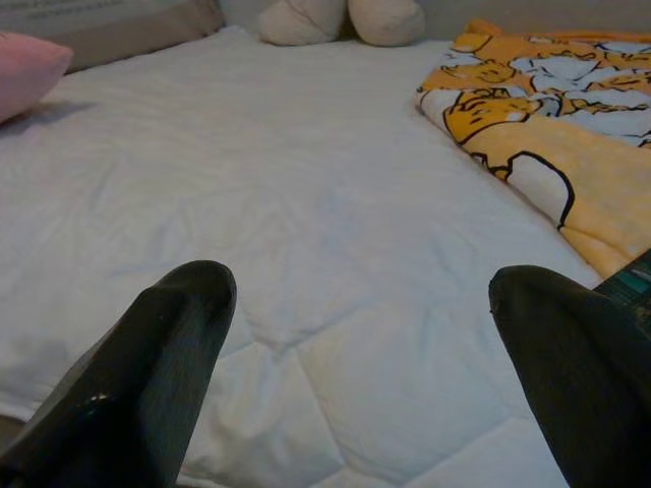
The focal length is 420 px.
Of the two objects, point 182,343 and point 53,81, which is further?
point 53,81

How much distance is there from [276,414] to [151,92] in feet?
2.42

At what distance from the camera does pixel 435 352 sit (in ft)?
0.95

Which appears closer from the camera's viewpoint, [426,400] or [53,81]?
[426,400]

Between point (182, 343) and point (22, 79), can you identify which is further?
point (22, 79)

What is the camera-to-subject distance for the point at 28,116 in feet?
2.17

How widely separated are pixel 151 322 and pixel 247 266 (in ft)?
0.99

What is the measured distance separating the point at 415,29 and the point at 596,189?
2.671ft

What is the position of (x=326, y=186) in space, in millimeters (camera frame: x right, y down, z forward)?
(-4, -66, 478)

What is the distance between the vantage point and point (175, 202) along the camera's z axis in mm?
455

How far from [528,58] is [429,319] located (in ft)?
2.66

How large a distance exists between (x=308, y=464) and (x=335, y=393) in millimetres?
46

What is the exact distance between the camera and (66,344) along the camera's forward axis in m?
0.33

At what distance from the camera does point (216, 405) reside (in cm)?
28.2

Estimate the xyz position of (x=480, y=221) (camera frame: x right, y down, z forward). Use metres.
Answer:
(0.150, -0.022, 0.409)

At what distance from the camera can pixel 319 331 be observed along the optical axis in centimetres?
31.0

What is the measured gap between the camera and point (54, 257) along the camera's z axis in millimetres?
390

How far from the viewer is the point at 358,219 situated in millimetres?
421

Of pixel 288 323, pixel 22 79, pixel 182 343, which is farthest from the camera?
pixel 22 79

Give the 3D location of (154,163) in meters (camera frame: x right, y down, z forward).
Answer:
(-0.232, -0.106, 0.539)

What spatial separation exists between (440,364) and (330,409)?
0.08m

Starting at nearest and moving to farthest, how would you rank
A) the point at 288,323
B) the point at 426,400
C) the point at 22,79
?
the point at 426,400, the point at 288,323, the point at 22,79

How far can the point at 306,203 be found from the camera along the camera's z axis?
0.45 meters
